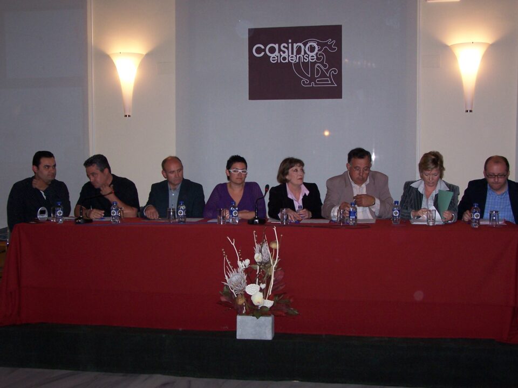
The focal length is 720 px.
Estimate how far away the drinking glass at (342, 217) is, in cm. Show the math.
Edge pixels: (343, 208), (341, 225)
Physical size parallel to the image plane: about 12.3 cm
Size in pixels = sqrt((343 - 341)^2 + (225 - 208)^2) = 17 px
Depth = focal length * physical size / size in pixels = 720 * 12.3 / 17 = 520.9 cm
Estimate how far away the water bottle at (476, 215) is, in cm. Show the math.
Edge pixels: (476, 203), (474, 227)
Physical size parallel to the image plane: about 17.6 cm
Size in pixels = sqrt((476 - 474)^2 + (227 - 203)^2) = 24 px
Depth = focal length * physical size / size in pixels = 720 * 17.6 / 24 = 528.0 cm
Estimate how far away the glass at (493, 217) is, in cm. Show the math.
Edge pixels: (494, 210), (494, 226)
Physical size parallel to the image plane: about 11.7 cm
Size in pixels = 226 - 210 = 16 px
Depth = focal length * physical size / size in pixels = 720 * 11.7 / 16 = 526.5 cm
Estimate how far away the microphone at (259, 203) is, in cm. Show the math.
Edge pixels: (257, 183), (250, 223)
Physical size parallel to the image plane: about 31.0 cm
Size in pixels = sqrt((257 - 250)^2 + (223 - 183)^2) = 41 px
Depth = focal length * physical size / size in pixels = 720 * 31.0 / 41 = 544.4 cm
